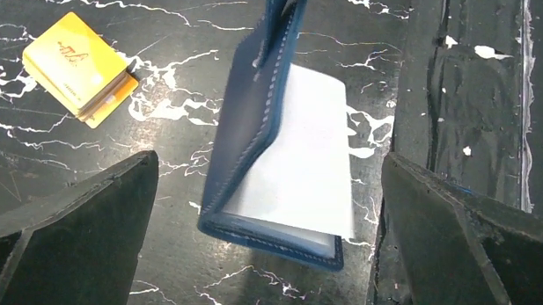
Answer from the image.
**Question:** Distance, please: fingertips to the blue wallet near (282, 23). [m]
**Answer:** ~0.056m

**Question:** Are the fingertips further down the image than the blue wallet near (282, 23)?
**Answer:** yes

